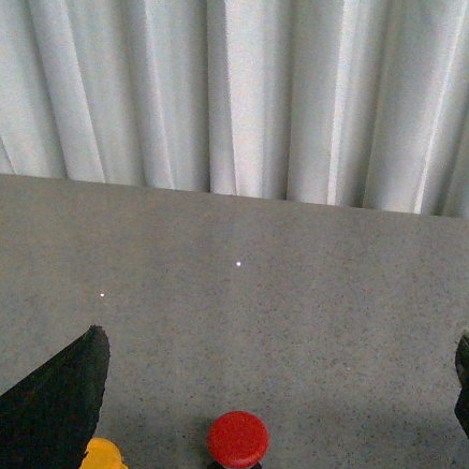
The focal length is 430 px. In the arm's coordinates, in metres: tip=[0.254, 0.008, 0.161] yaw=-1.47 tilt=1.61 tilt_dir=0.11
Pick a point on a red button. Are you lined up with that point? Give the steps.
Red button: pixel (238, 441)
Going straight down, the gripper lands: below the image
Error right in the image ≈ -0.005 m
Error up in the image ≈ 0.099 m
Image right, in the arm's axes = (cos(yaw), sin(yaw)) = (cos(-1.47), sin(-1.47)) = (0.101, -0.995)
Image up, in the arm's axes = (-sin(yaw), cos(yaw)) = (0.995, 0.101)
Move = error right * image right + error up * image up = -0.005 * (0.101, -0.995) + 0.099 * (0.995, 0.101) = (0.098, 0.015) m
Goal = tip + move = (0.254, 0.008) + (0.098, 0.015) = (0.352, 0.023) m
Length of the move = sqrt(0.098^2 + 0.015^2) = 0.099 m
Lined up (within 0.02 m)? 0.099 >= 0.02, so no
